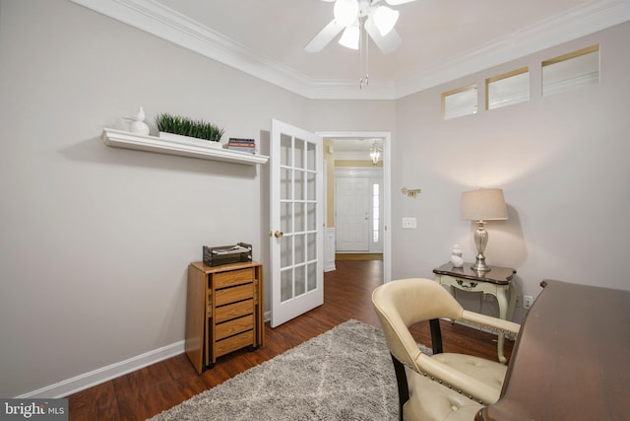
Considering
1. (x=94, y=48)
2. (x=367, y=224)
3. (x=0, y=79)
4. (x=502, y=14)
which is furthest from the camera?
(x=367, y=224)

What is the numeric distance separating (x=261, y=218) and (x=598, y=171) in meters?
2.89

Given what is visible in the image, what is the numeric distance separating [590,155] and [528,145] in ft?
1.31

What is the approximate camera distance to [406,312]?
3.76ft

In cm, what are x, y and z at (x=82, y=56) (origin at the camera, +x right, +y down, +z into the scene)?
(-154, -101, 162)

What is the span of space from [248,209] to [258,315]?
101 centimetres

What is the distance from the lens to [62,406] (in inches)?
58.2

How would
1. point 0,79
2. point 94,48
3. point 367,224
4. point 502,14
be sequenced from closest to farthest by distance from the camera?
point 0,79 < point 94,48 < point 502,14 < point 367,224

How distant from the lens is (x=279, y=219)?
8.34 ft

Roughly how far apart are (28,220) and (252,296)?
150cm

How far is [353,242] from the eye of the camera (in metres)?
6.35

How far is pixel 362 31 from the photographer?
219cm

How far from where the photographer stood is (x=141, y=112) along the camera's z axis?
172 cm

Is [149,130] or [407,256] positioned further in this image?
[407,256]

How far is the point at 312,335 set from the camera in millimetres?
2346

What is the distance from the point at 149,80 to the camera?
1898 millimetres

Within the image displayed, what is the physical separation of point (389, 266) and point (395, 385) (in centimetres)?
160

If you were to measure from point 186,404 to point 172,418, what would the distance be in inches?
4.0

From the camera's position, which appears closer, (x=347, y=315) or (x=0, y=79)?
(x=0, y=79)

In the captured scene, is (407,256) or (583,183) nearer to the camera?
(583,183)

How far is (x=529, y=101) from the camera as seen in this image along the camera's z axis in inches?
86.8

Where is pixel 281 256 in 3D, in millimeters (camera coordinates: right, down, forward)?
(-368, 502, 2670)

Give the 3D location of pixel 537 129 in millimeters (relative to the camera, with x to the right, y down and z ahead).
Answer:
(1955, -708, 2158)
